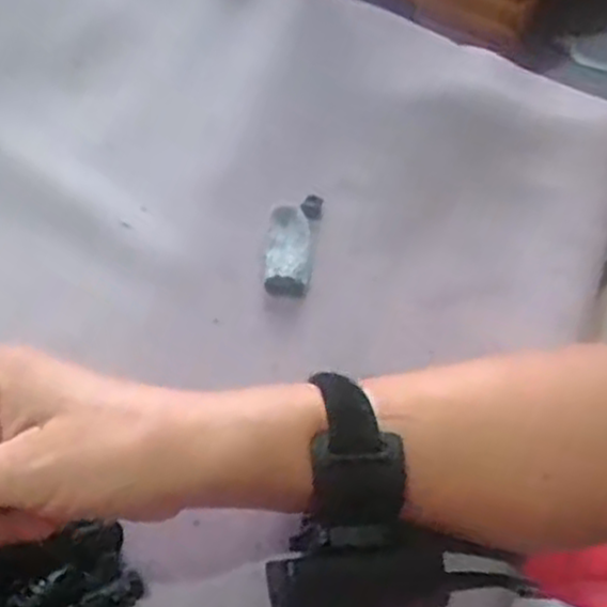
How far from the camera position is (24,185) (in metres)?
0.454

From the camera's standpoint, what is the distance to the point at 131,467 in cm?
27.7

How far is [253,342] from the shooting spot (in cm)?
42.8

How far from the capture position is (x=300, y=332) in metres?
0.435

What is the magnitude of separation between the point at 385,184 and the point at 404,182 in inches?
0.45

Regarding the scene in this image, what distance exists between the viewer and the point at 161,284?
0.434 m

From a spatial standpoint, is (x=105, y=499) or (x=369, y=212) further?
(x=369, y=212)

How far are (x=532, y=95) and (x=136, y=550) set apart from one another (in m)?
0.376

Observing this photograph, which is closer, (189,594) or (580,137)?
(189,594)

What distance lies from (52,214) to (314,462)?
22.9cm

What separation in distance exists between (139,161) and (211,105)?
0.217 feet

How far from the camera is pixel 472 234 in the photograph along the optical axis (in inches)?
18.73

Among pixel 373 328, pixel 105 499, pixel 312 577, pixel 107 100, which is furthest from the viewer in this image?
pixel 107 100

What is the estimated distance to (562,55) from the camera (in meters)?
1.454

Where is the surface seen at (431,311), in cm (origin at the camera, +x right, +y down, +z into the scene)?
(7.2, 0.5, 45.3)

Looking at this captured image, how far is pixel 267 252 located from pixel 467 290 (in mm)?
116

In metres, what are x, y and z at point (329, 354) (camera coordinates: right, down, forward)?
(0.014, 0.028, 0.433)

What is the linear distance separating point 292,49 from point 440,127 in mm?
121

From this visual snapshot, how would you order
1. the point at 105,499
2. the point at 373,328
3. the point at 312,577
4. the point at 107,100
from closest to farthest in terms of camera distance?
1. the point at 105,499
2. the point at 312,577
3. the point at 373,328
4. the point at 107,100

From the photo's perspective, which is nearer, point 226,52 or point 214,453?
point 214,453

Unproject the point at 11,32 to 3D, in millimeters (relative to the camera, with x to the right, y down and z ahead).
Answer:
(-194, -180, 525)

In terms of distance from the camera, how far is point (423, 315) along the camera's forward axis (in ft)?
1.482

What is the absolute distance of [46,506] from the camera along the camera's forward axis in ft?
0.886
